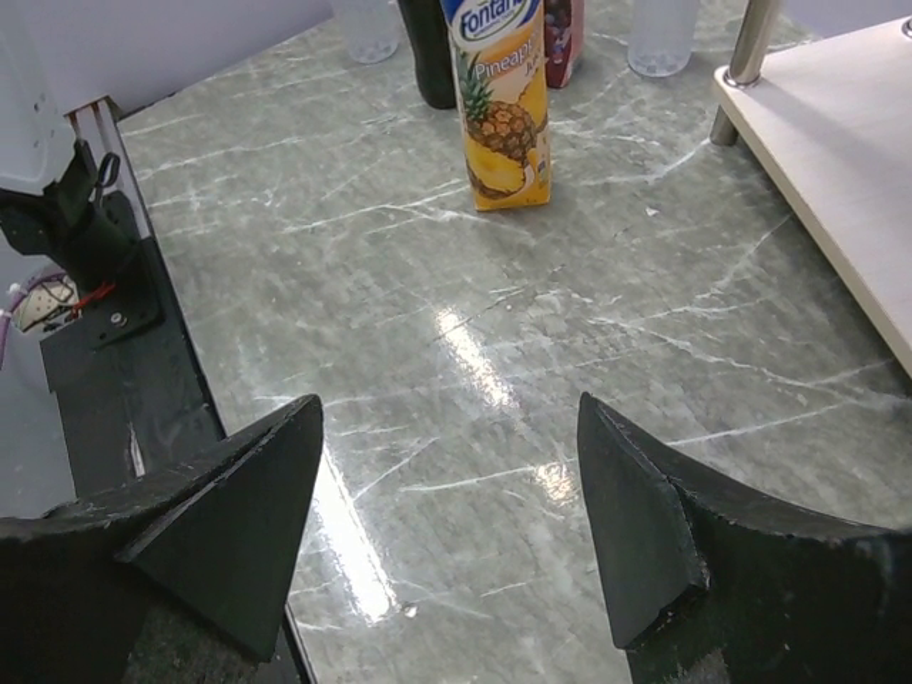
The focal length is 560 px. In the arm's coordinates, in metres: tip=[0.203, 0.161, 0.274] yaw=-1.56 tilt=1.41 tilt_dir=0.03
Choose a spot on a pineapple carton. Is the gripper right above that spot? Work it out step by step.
Pineapple carton: pixel (499, 42)
Going straight down, the gripper lands at: (519, 564)
Gap right in the image ≈ 0.012 m (as if seen from straight overhead; perspective puts the point's pixel left of the landing spot)
Gap up in the image ≈ 0.308 m
Image right, in the arm's axes = (cos(yaw), sin(yaw)) = (cos(-1.56), sin(-1.56)) = (0.011, -1.000)
Image up, in the arm's axes = (-sin(yaw), cos(yaw)) = (1.000, 0.011)
Move = gap right × image right + gap up × image up = 0.012 × (0.011, -1.000) + 0.308 × (1.000, 0.011) = (0.308, -0.009) m
Target = tip + move = (0.203, 0.161) + (0.308, -0.009) = (0.511, 0.152) m
Distance to move = √(0.308² + (-0.009)²) = 0.308 m
Lined up (within 0.02 m)? 0.308 ≥ 0.02, so no
